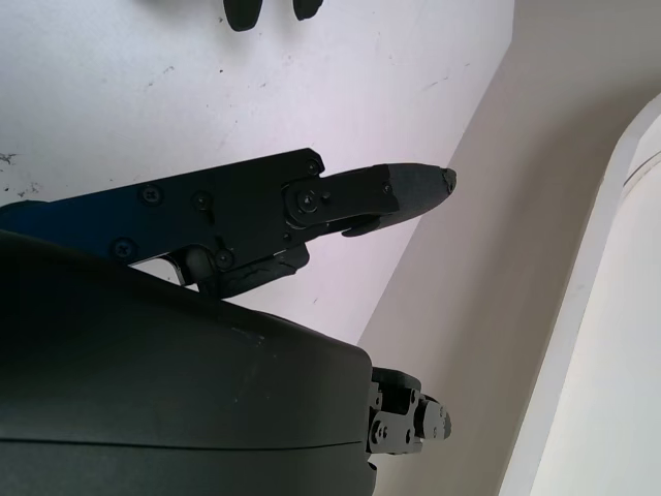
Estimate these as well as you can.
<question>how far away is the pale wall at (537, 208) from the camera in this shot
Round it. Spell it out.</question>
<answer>seventy-eight centimetres</answer>
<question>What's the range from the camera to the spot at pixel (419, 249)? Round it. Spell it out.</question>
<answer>seventy-six centimetres</answer>
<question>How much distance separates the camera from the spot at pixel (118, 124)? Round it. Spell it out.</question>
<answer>twenty-three centimetres</answer>
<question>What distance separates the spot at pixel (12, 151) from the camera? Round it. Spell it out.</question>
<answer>nineteen centimetres</answer>
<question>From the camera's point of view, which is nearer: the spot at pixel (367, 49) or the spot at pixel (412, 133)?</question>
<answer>the spot at pixel (367, 49)</answer>
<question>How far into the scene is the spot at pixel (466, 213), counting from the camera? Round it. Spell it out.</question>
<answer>seventy-eight centimetres</answer>
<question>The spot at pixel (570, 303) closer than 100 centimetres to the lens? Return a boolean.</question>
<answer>true</answer>
